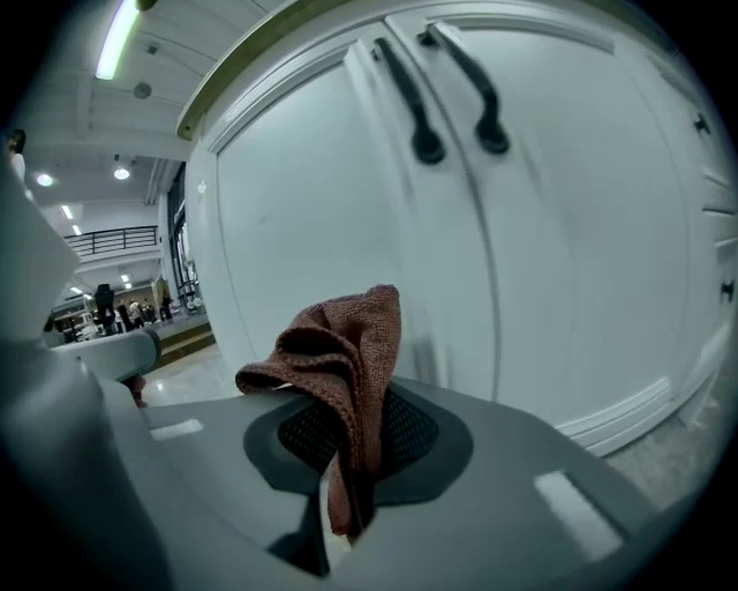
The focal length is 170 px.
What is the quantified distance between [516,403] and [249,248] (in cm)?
26.1

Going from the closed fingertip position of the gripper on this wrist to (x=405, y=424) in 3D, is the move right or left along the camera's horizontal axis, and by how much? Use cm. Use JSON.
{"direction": "right", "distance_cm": 2.4}

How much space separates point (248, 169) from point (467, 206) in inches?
7.80

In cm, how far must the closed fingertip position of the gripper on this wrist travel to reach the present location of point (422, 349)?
4.5

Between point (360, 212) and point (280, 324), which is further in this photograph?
point (280, 324)

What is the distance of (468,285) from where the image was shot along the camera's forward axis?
0.298 feet

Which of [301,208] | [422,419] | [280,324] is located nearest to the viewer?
[422,419]

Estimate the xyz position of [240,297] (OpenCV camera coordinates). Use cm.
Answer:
(-14.3, 0.8, 17.0)

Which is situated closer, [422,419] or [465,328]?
[422,419]

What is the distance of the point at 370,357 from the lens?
3.28 inches

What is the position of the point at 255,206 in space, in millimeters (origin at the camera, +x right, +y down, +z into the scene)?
(-107, -79, 139)

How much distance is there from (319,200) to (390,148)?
0.059 meters

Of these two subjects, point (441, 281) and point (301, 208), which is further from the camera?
point (301, 208)

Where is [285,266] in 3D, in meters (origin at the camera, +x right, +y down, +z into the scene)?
(-0.069, -0.020, 0.138)

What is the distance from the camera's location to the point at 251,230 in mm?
145

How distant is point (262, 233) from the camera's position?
14.1 cm

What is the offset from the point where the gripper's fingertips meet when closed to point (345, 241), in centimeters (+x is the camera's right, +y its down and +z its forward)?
(-0.9, -8.6, 0.9)

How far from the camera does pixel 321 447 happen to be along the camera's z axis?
6.7cm

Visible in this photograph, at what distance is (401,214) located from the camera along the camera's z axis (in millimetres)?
97

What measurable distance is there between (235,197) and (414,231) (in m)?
0.187

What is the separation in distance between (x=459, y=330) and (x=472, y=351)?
0.67 inches

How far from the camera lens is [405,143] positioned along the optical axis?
0.085m

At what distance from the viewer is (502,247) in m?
0.080

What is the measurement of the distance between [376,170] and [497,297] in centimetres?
10.6

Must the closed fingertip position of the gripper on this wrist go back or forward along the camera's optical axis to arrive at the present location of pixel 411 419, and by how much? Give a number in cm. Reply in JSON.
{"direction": "back", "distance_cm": 4.0}

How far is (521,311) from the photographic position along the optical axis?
0.267 feet

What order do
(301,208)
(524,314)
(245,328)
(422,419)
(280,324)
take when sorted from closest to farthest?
(422,419)
(524,314)
(301,208)
(280,324)
(245,328)
